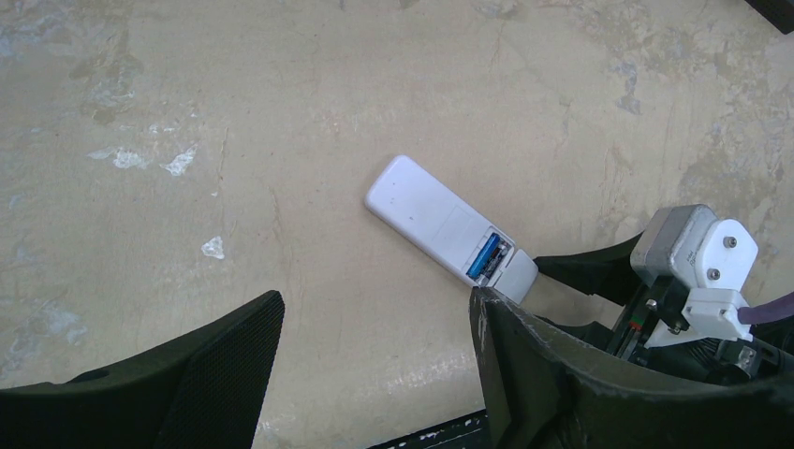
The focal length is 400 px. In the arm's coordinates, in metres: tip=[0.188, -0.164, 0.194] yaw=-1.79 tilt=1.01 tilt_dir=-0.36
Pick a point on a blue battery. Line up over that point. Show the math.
Blue battery: at (492, 243)
Spot straight below the gripper: (341, 291)
Gap right in the picture ≈ 0.124 m
Gap up in the picture ≈ 0.040 m
Picture right, in the arm's axes = (cos(yaw), sin(yaw)) = (cos(-1.79), sin(-1.79)) = (-0.217, -0.976)
Picture up, in the arm's axes = (-sin(yaw), cos(yaw)) = (0.976, -0.217)
Move = gap right × picture right + gap up × picture up = 0.124 × (-0.217, -0.976) + 0.040 × (0.976, -0.217) = (0.012, -0.130) m
Goal = tip + move = (0.188, -0.164) + (0.012, -0.130) = (0.200, -0.294) m
Distance to move = √(0.012² + (-0.130)²) = 0.131 m
Lined up before the move (within 0.02 m)? 0.131 ≥ 0.02, so no
